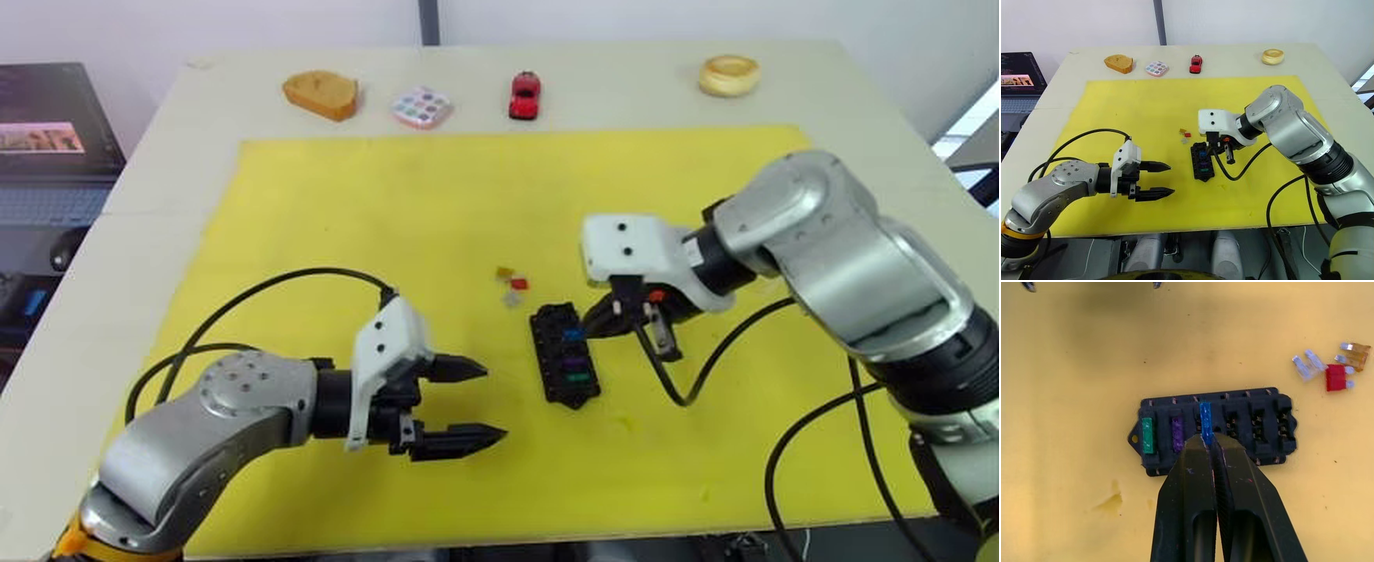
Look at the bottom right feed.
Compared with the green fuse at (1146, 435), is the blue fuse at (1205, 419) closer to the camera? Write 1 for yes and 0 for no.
1
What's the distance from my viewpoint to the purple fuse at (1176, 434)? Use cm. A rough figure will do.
Roughly 15 centimetres
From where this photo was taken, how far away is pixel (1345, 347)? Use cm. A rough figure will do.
Roughly 17 centimetres
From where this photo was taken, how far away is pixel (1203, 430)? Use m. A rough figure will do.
Roughly 0.10 metres
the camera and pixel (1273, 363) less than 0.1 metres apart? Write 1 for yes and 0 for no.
0
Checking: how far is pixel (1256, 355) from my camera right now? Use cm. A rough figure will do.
Roughly 17 centimetres
